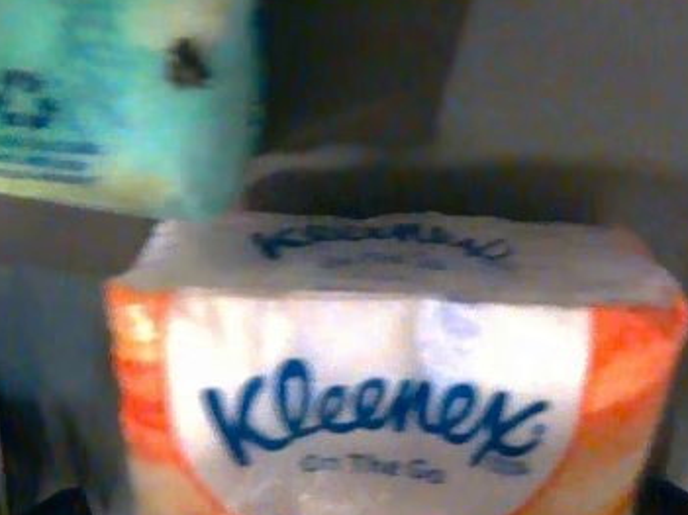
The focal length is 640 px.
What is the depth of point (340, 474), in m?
0.068
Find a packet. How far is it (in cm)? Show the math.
Location: (393, 373)
Opposite edges: (124, 430), (653, 430)
Apparent span = 653 - 124 = 529 px
Physical span ~ 5.8 cm
Depth = focal length * physical span / apparent span = 640 * 5.8 / 529 = 7.0 cm
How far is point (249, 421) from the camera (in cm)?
6.6
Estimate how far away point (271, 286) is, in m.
0.063
